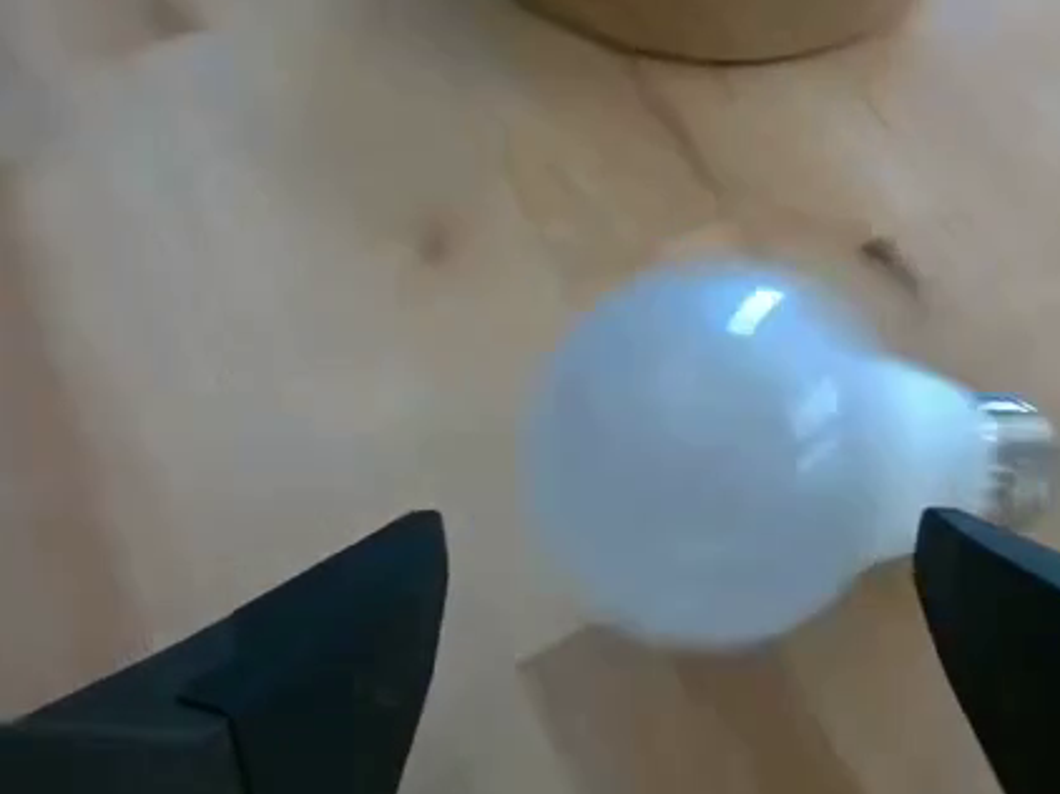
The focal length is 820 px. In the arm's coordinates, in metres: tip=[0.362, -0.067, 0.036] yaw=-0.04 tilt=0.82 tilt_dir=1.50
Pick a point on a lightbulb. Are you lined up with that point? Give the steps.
Lightbulb: pixel (734, 493)
Spot straight below the gripper: (673, 583)
Offset right in the image ≈ 0.009 m
Offset up in the image ≈ 0.012 m
Image right, in the arm's axes = (cos(yaw), sin(yaw)) = (cos(-0.04), sin(-0.04)) = (0.999, -0.040)
Image up, in the arm's axes = (-sin(yaw), cos(yaw)) = (0.040, 0.999)
Move = offset right * image right + offset up * image up = 0.009 * (0.999, -0.040) + 0.012 * (0.040, 0.999) = (0.009, 0.012) m
New position = tip + move = (0.362, -0.067) + (0.009, 0.012) = (0.371, -0.055) m
Distance to move = sqrt(0.009^2 + 0.012^2) = 0.015 m
Lined up (within 0.02 m)? 0.015 < 0.02, so yes
